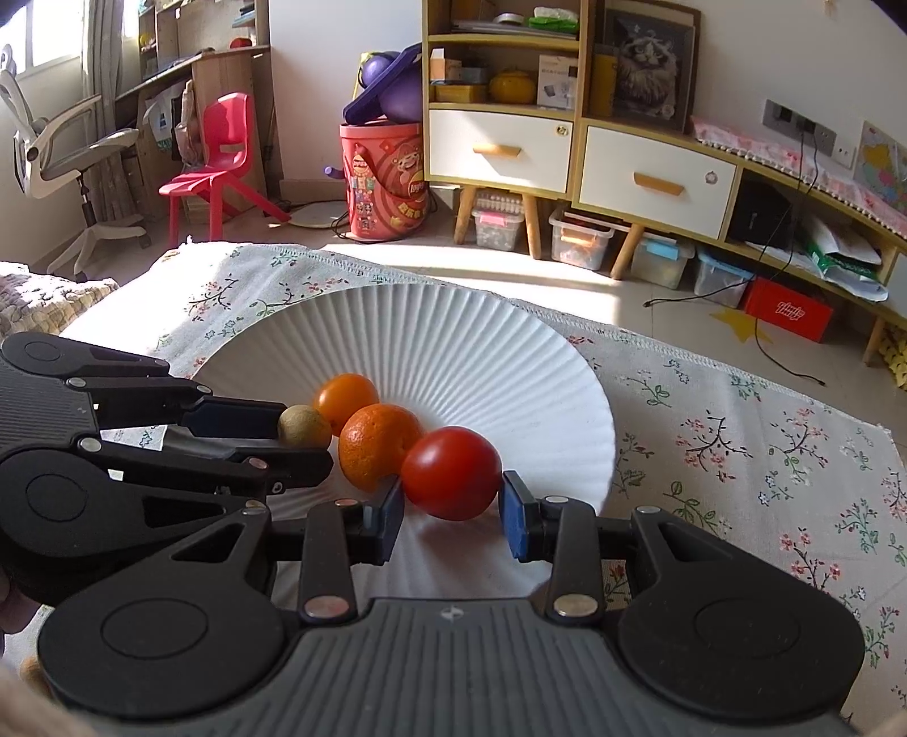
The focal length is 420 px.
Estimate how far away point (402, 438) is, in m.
0.171
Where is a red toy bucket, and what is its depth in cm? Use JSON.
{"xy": [382, 155], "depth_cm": 100.2}
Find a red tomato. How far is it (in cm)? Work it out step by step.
Location: (452, 471)
Endpoints: (410, 450), (494, 496)
Apparent size = sqrt((494 - 410)^2 + (496 - 450)^2) = 96 px
Physical size ≈ 3.1 cm
Distance = focal length * physical size / apparent size = 420 * 3.1 / 96 = 13.6 cm
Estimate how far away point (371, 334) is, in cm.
24.5
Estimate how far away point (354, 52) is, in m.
1.037
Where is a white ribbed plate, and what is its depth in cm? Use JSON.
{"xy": [461, 356], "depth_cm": 23.4}
